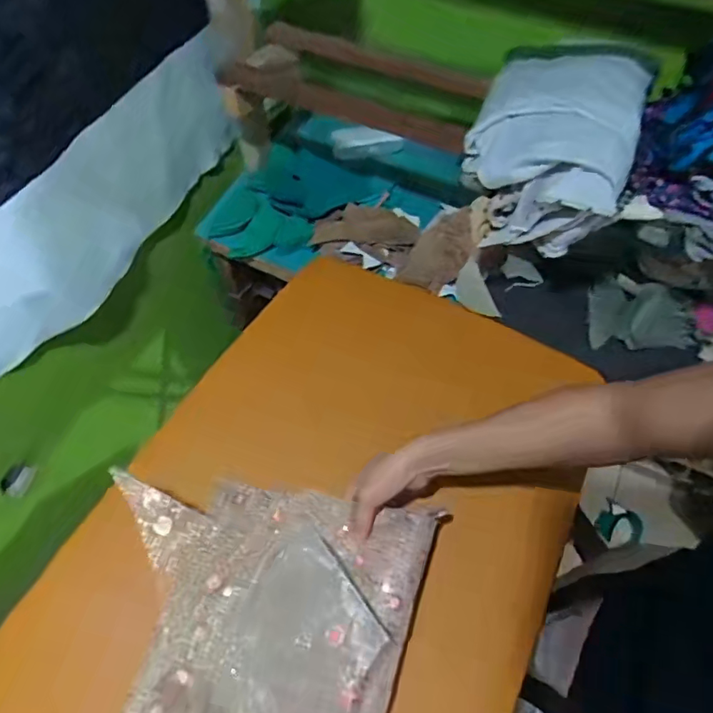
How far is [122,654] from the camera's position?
2.248 ft

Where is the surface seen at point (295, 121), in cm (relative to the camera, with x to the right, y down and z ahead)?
(-12.3, -47.4, 104.6)

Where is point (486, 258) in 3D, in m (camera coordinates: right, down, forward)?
(0.225, -0.170, 0.897)

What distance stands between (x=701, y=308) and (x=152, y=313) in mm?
1023

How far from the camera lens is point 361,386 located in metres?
0.779

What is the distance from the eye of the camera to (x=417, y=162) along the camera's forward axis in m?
1.045

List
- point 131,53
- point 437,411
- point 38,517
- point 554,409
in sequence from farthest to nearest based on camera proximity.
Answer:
point 38,517 → point 131,53 → point 437,411 → point 554,409

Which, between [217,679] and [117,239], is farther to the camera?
[117,239]

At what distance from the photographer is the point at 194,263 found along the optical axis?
3.645ft

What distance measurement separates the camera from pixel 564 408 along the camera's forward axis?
0.438m

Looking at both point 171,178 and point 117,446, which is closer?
point 171,178

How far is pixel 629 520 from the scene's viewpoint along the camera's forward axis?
1278 mm

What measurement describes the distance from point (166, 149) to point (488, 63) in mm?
711

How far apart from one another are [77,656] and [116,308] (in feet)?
2.031

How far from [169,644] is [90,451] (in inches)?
28.50

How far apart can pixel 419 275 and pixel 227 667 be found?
669mm

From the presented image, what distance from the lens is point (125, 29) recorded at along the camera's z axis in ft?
2.779

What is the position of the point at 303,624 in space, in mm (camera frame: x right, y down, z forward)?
(-48, 244, 471)

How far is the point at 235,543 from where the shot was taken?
50.1 centimetres

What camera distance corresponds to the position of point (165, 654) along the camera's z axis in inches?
18.29

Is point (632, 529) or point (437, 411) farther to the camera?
point (632, 529)

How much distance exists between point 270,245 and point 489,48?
61.3cm

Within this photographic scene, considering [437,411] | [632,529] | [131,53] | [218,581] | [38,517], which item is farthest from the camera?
[632,529]
